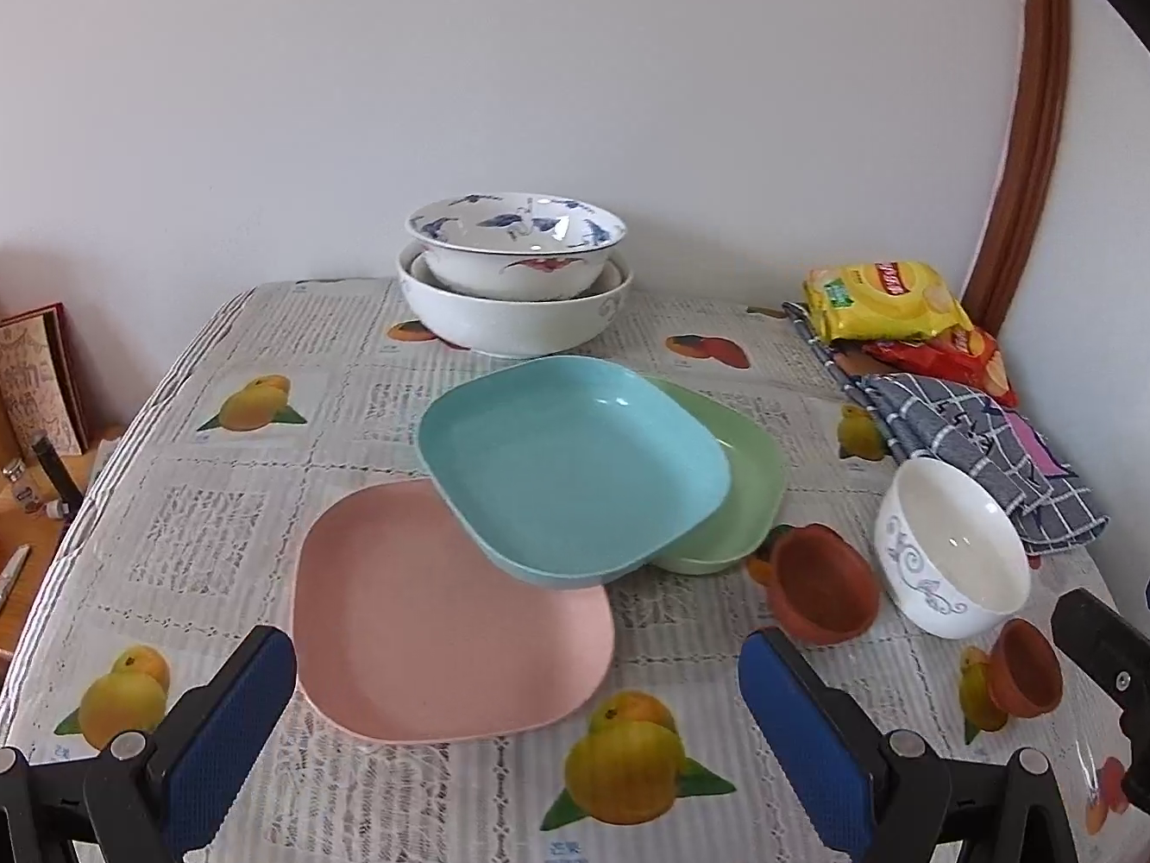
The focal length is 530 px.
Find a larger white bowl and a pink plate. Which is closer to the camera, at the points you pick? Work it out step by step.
Larger white bowl: pixel (510, 330), depth ≈ 37.3 cm
Pink plate: pixel (414, 637), depth ≈ 24.2 cm
Depths: 24.2 < 37.3
Answer: pink plate
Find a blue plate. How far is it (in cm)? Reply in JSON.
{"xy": [572, 469], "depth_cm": 28.8}
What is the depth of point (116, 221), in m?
0.440
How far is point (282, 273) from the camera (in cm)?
51.8
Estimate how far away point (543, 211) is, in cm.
46.7
